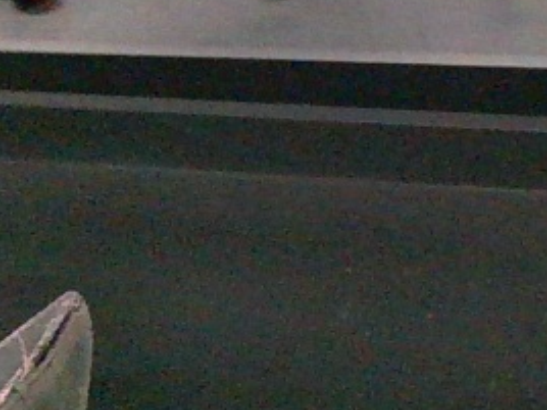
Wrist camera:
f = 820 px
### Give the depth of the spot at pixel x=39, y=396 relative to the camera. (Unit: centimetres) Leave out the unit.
8.8

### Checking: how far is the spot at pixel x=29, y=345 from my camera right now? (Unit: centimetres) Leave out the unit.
9.0

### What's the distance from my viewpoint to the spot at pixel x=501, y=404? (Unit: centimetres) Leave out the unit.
58.5

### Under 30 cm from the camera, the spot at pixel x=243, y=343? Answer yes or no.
No

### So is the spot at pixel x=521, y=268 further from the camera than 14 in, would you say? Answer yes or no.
Yes

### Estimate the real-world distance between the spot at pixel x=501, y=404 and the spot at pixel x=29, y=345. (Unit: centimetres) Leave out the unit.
54.6

